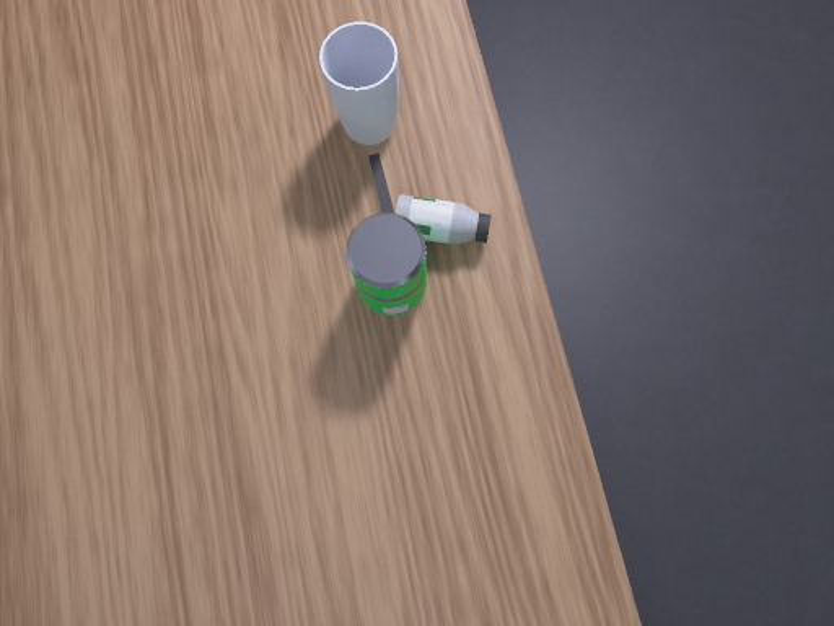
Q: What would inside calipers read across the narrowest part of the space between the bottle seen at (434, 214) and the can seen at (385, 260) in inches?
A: ~0.4 inches
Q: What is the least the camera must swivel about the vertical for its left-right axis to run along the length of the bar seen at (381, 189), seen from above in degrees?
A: ~76 deg
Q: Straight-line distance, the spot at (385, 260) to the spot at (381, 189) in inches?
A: ~6.1 inches
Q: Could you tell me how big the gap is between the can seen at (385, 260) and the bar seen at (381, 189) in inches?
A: ~1.5 inches
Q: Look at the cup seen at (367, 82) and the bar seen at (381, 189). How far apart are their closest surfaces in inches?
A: ~0.6 inches
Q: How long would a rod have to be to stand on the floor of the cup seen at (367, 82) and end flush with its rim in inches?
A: ~4.6 inches
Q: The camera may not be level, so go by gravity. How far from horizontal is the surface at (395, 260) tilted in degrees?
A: ~0 deg
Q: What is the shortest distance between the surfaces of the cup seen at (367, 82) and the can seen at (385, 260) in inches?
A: ~4.8 inches
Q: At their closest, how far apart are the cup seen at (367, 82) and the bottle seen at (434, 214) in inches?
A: ~3.0 inches
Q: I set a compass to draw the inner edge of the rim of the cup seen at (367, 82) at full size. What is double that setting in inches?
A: ~2.8 inches
